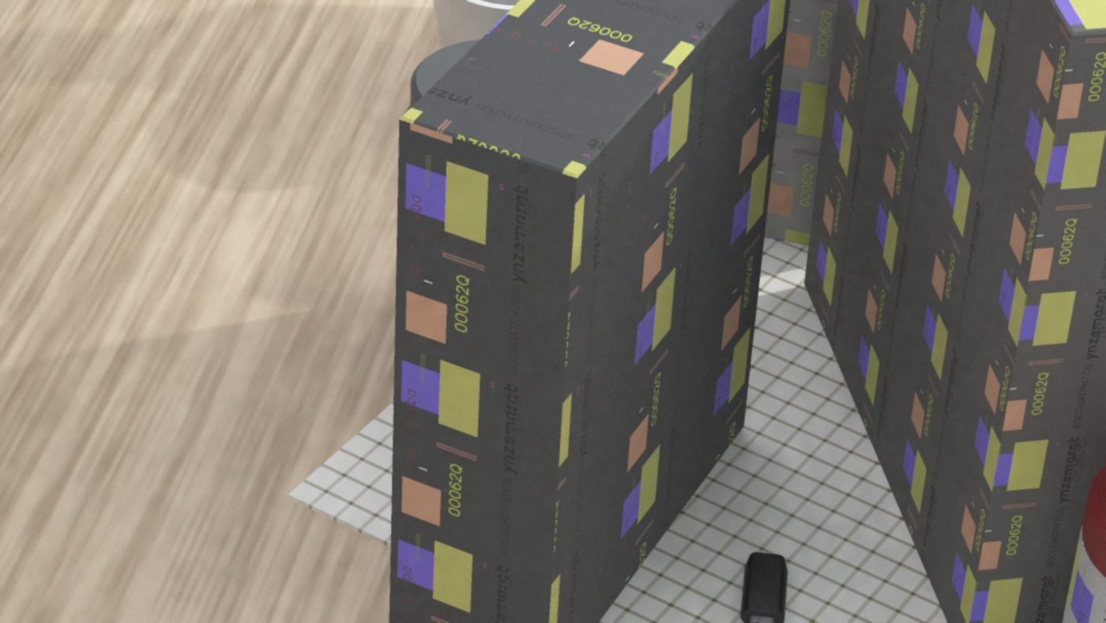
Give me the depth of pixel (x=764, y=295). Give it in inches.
Along the camera's viewing axis, pixel (x=764, y=295) is 48.2 inches out.
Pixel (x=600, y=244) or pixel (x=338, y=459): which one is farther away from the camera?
Of the two, pixel (x=600, y=244) and pixel (x=338, y=459), the farther is pixel (x=338, y=459).
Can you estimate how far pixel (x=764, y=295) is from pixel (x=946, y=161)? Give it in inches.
The vector from pixel (x=946, y=161) to pixel (x=764, y=295) has a length of 7.7 inches.
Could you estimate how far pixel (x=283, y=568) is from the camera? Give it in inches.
The range from the camera to pixel (x=283, y=568) is 42.9 inches.
